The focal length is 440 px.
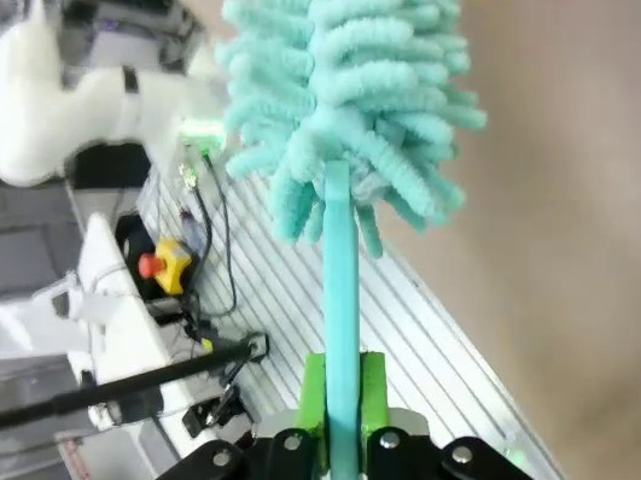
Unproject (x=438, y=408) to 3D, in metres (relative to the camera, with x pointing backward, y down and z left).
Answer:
(-0.507, 0.210, -0.148)

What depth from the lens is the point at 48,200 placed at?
3589 millimetres

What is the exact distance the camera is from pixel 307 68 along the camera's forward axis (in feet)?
0.388

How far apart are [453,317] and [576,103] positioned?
198 mm

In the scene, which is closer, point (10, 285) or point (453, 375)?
point (453, 375)

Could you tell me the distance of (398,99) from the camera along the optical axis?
109 millimetres

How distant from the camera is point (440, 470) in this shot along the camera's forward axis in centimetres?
9.0

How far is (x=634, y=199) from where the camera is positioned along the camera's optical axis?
24.7 cm

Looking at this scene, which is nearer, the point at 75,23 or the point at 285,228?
the point at 285,228

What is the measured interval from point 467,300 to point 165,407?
2.111 feet

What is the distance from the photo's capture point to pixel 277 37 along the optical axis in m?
0.121

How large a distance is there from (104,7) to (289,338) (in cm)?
190.0

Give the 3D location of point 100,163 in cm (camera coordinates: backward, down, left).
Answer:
(-198.6, -39.4, 109.9)

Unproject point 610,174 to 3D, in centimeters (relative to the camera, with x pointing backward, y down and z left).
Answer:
(-25.7, -4.9, -20.1)

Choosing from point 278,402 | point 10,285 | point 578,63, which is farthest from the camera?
point 10,285

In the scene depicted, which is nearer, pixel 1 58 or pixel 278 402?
pixel 1 58

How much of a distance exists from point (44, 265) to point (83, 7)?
2458 mm

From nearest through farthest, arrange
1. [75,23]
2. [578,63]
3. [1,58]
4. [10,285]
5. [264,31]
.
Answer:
[264,31]
[578,63]
[1,58]
[75,23]
[10,285]

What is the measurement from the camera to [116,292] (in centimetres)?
82.0

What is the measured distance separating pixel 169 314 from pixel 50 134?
1.499 feet

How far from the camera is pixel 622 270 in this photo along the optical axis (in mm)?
255

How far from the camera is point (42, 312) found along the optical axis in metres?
0.829

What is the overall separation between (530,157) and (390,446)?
0.877 ft
